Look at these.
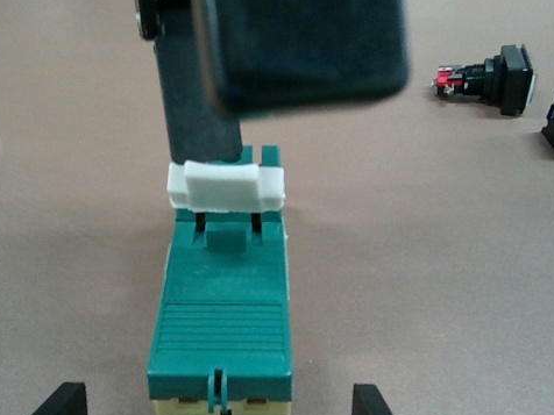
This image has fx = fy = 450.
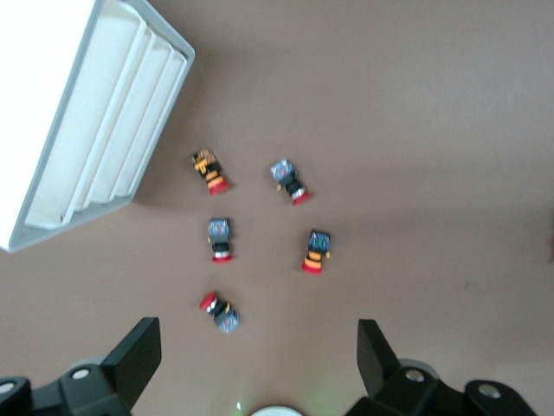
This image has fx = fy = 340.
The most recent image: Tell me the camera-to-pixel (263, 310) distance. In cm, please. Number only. 65
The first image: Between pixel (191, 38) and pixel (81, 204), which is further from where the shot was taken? pixel (81, 204)
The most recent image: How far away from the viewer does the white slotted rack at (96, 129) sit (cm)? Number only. 39
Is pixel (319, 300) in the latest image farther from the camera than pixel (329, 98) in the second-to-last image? yes
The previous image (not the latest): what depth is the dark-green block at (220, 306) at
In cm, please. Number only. 15
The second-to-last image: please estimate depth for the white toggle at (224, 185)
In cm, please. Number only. 16
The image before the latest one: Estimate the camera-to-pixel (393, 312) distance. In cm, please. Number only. 19
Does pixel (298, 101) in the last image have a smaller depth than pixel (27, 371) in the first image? no
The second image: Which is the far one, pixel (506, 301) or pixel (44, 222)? pixel (506, 301)
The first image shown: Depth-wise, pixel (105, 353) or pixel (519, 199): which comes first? pixel (105, 353)
